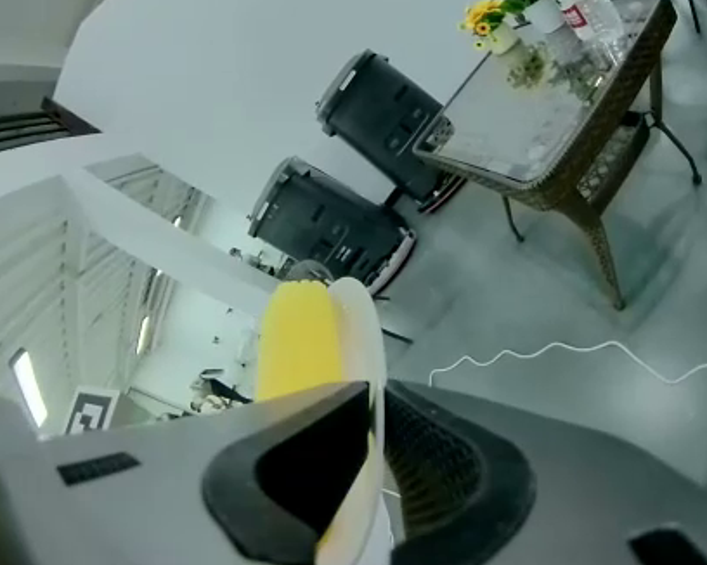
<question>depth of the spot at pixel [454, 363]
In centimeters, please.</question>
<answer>109.6 cm</answer>
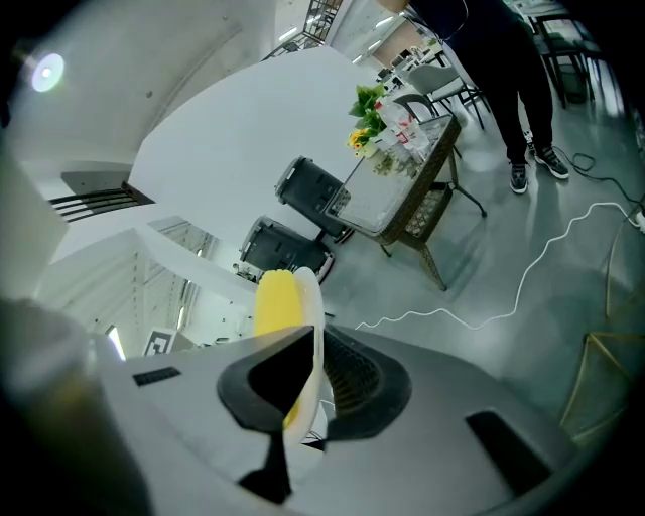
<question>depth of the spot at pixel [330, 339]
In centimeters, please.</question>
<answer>9.1 cm</answer>
